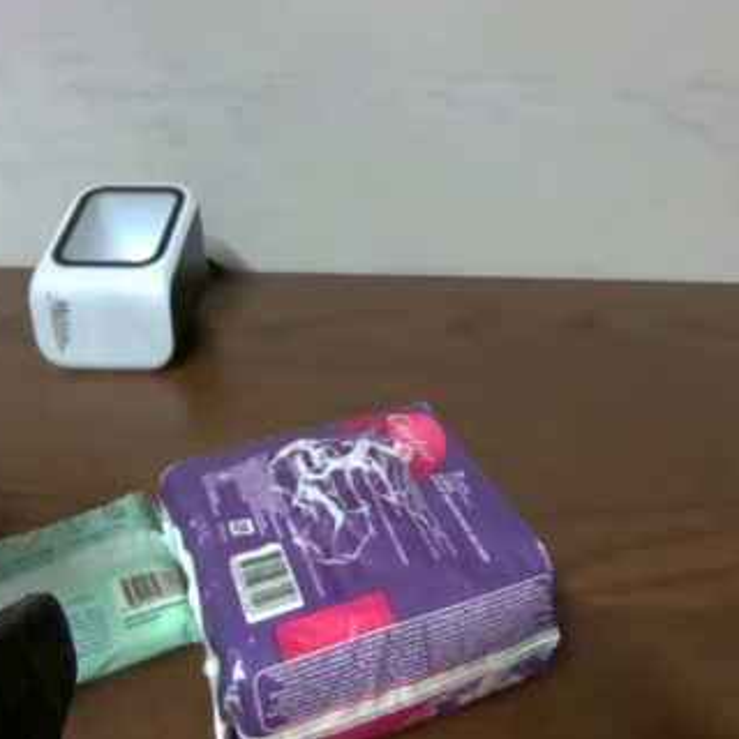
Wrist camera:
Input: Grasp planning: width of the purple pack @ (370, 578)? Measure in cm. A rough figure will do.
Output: Approx. 11 cm.
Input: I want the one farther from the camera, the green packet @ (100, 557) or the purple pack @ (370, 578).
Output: The green packet.
